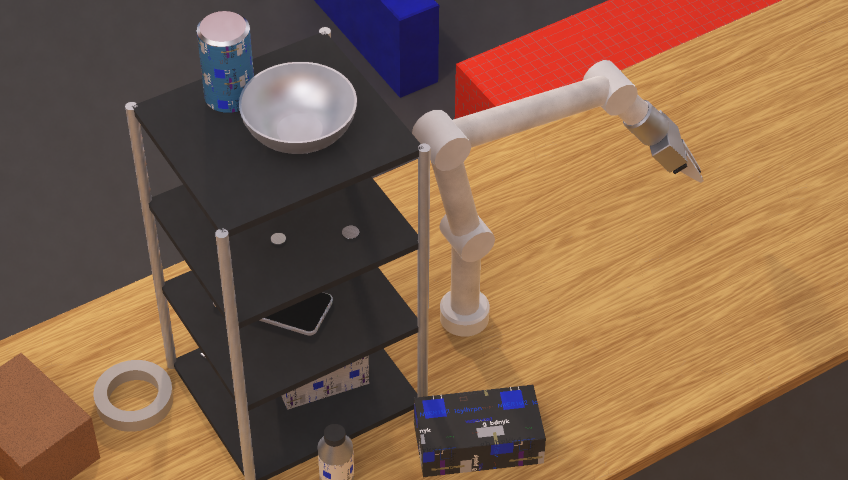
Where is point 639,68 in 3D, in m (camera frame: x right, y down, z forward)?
(0.379, -0.302, 3.193)

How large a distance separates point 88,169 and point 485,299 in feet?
5.348

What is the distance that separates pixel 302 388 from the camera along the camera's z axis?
2651 mm

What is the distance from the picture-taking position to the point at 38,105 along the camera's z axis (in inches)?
168.90

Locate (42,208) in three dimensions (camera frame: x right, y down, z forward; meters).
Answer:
(-0.854, -0.071, 4.067)

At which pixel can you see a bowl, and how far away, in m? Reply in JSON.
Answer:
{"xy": [298, 106], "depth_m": 2.337}

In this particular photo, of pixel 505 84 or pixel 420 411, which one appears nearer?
pixel 420 411

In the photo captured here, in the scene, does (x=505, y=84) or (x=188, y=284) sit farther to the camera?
(x=505, y=84)

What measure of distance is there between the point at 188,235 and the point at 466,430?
0.493 metres

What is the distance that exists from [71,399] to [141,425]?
125mm

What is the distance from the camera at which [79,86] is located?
14.222 feet

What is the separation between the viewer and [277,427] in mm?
2652

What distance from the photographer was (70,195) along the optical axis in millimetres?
4094

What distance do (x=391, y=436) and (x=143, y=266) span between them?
4.694 feet

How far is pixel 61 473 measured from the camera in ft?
8.453

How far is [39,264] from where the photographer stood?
12.974ft

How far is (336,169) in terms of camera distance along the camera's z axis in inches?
89.35

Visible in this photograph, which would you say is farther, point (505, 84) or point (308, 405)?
point (505, 84)
